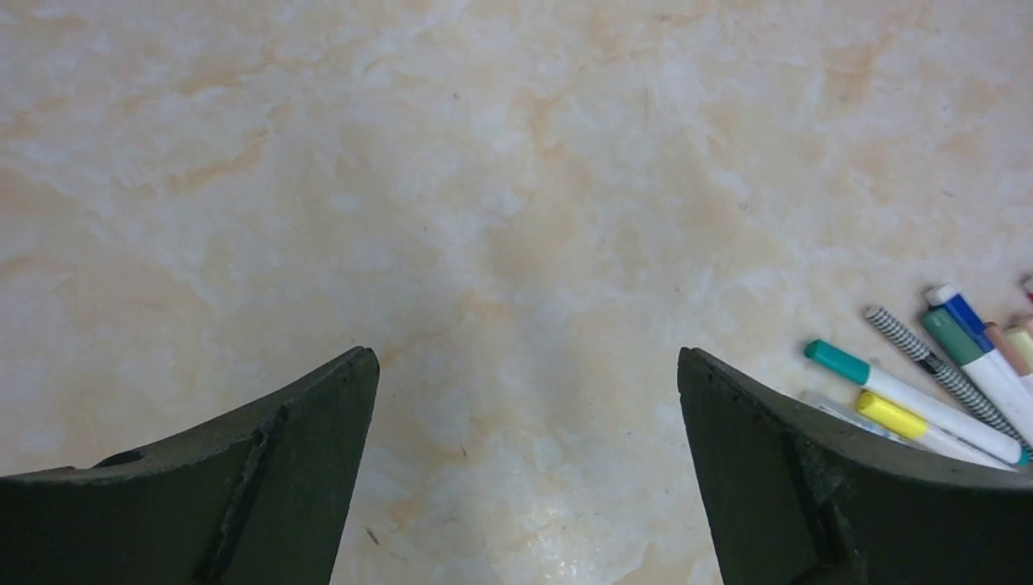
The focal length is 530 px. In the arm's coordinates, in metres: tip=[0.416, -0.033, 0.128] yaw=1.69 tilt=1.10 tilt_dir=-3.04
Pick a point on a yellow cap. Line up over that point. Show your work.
Yellow cap: at (876, 408)
Going straight down, the gripper lands at: (515, 384)
Error right in the picture ~ 0.185 m
Error up in the picture ~ -0.011 m
Picture right, in the arm's axes = (cos(yaw), sin(yaw)) = (cos(1.69), sin(1.69)) = (-0.119, 0.993)
Picture up, in the arm's axes = (-sin(yaw), cos(yaw)) = (-0.993, -0.119)
Move = error right * picture right + error up * picture up = 0.185 * (-0.119, 0.993) + (-0.011) * (-0.993, -0.119) = (-0.011, 0.185) m
Target = tip + move = (0.416, -0.033) + (-0.011, 0.185) = (0.405, 0.152) m
Distance to move = sqrt((-0.011)**2 + 0.185**2) = 0.185 m
Lined up to begin with (within 0.02 m)? 0.185 >= 0.02, so no
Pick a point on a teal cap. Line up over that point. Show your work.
Teal cap: at (822, 352)
Going straight down, the gripper lands at: (515, 384)
Error right in the picture ~ 0.157 m
Error up in the picture ~ 0.017 m
Picture right, in the arm's axes = (cos(yaw), sin(yaw)) = (cos(1.69), sin(1.69)) = (-0.119, 0.993)
Picture up, in the arm's axes = (-sin(yaw), cos(yaw)) = (-0.993, -0.119)
Move = error right * picture right + error up * picture up = 0.157 * (-0.119, 0.993) + 0.017 * (-0.993, -0.119) = (-0.036, 0.154) m
Target = tip + move = (0.416, -0.033) + (-0.036, 0.154) = (0.380, 0.121) m
Distance to move = sqrt((-0.036)**2 + 0.154**2) = 0.158 m
Lined up to begin with (within 0.02 m)? 0.158 >= 0.02, so no
